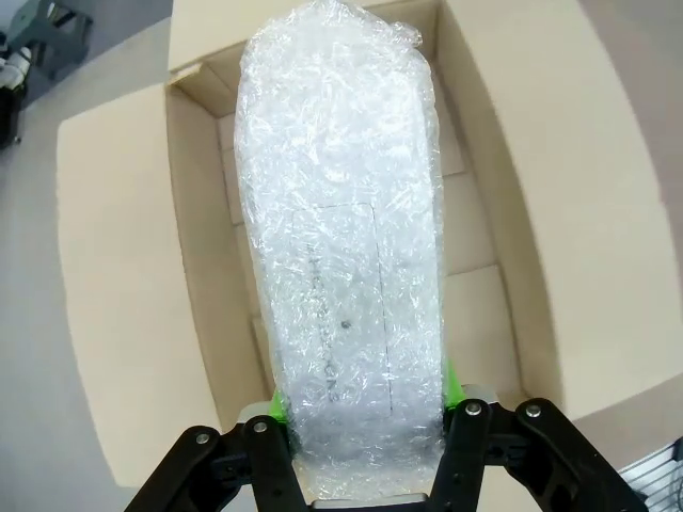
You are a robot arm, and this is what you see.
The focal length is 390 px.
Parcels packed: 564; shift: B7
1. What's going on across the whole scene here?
Seen from above, a black two-sided gripper holds a long, pale package covered in bubble wrap. Beneath it is an open cardboard box with its flaps spread out, and the surface around it looks grey. Some dark items are partly visible at the upper left, and something with pale slats shows at the lower right.
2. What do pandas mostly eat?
Giant pandas eat mostly bamboo.
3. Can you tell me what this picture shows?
A black gripper with green fingertips is holding a long item wrapped in bubble wrap over an open cardboard box.
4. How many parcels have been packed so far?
564 parcels
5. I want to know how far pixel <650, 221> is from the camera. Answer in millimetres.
221
